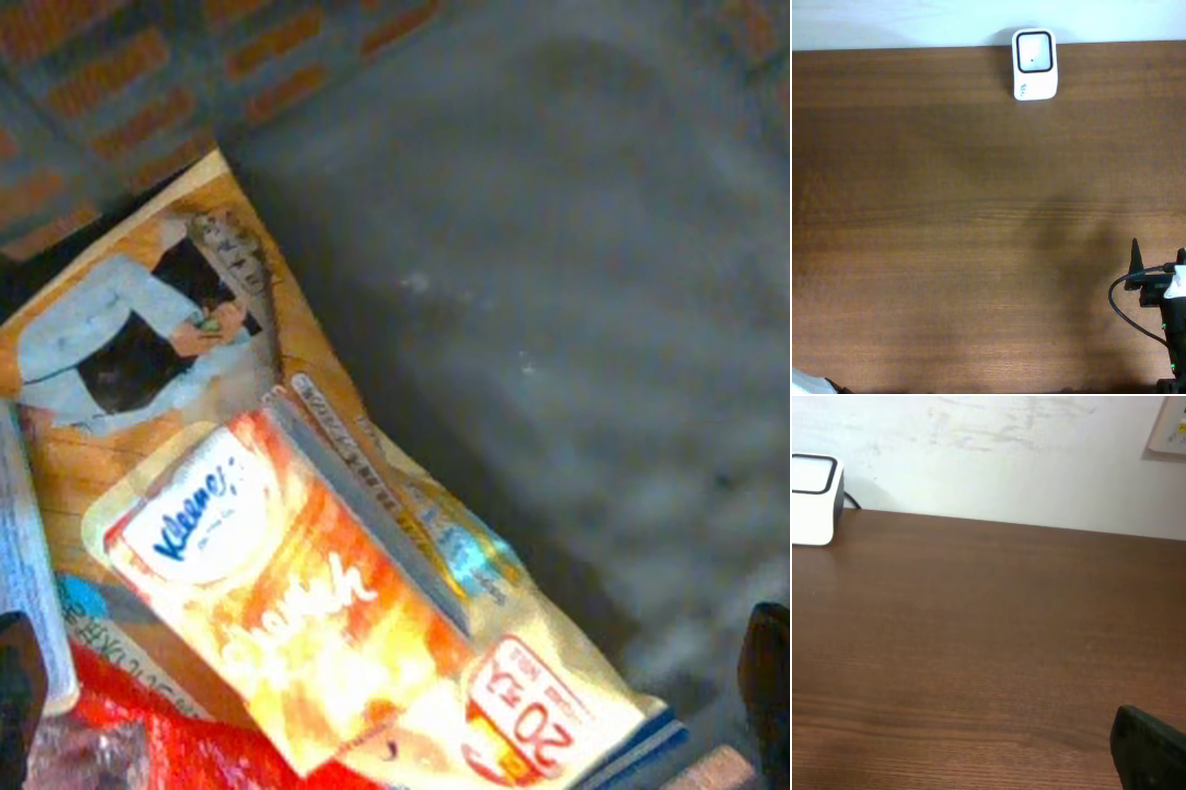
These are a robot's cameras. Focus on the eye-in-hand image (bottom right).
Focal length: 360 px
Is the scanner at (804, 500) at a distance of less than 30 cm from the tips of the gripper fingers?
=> no
